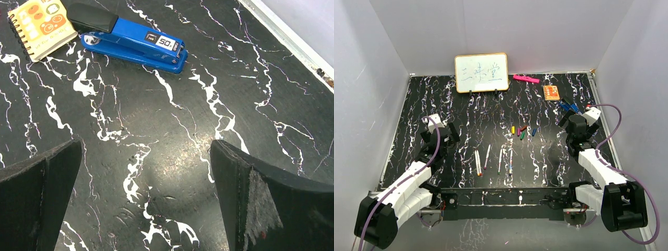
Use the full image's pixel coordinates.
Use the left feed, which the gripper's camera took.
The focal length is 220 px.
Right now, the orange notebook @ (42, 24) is 28.5 centimetres from the gripper tips.
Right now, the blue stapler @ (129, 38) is 15.0 centimetres from the gripper tips.
